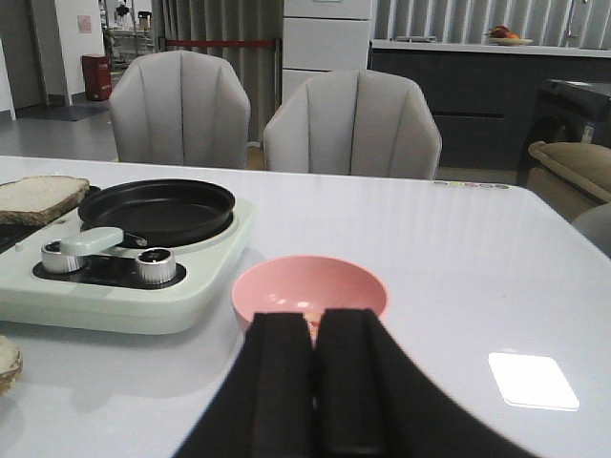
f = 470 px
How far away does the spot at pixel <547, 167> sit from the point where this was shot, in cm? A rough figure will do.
The spot at pixel <547, 167> sits about 152 centimetres away.
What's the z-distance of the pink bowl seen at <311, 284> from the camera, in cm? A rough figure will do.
44 centimetres.
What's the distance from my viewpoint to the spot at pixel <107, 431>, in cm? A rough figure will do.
It's 33 centimetres away.
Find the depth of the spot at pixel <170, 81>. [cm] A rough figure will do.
I'd estimate 175 centimetres.
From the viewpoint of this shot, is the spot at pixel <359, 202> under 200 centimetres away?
yes
